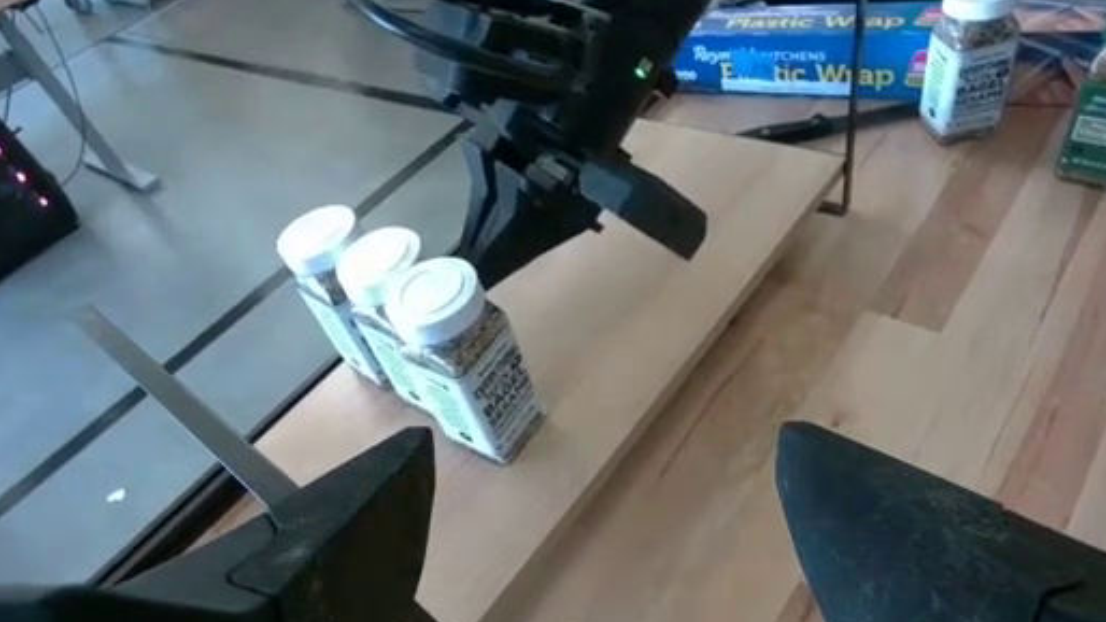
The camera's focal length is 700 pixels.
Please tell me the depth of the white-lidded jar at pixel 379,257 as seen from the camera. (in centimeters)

33.9 centimeters

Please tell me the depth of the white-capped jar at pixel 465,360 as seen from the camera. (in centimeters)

30.8 centimeters

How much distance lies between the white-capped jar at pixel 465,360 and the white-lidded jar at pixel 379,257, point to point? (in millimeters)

74 millimeters

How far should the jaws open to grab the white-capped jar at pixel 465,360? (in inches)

2.0 inches

